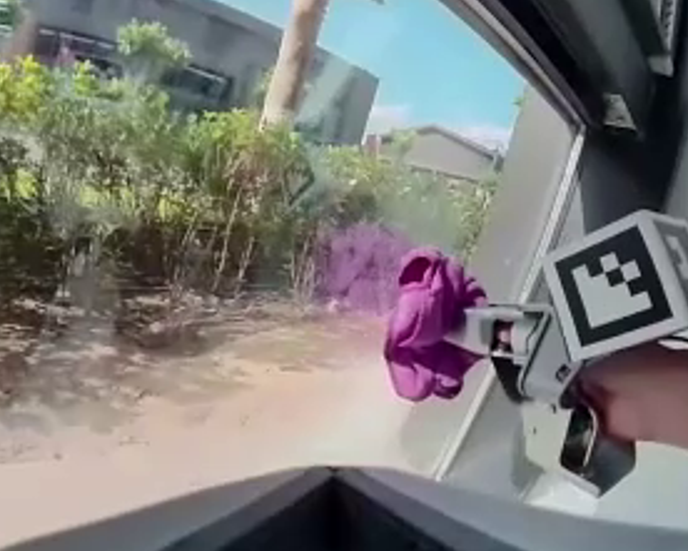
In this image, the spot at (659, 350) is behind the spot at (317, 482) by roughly 3.6 inches.
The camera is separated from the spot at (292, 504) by 3.3 inches.
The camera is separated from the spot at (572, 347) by 7.6 inches.
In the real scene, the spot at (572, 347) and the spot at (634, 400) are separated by 2.4 inches, point to point.
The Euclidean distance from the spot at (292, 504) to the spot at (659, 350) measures 9.0 inches.
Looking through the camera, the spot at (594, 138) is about 17.1 inches away.
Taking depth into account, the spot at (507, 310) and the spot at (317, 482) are 7.9 inches apart.
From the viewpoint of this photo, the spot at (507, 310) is 9.9 inches away.
